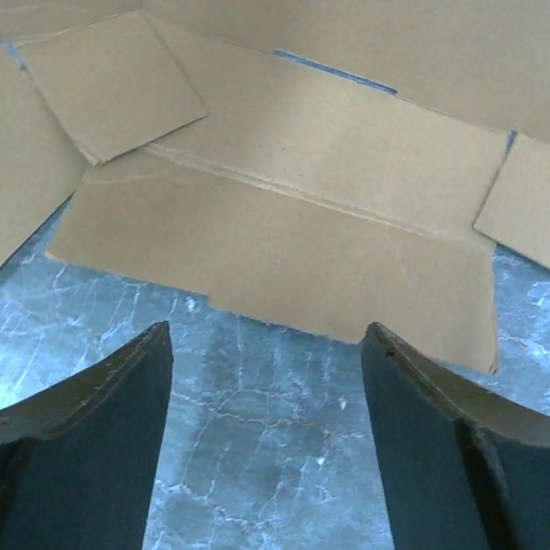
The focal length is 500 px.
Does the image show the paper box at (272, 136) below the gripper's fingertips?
No.
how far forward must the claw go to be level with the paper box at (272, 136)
Roughly 102 mm.
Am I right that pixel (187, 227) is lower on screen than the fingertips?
No.
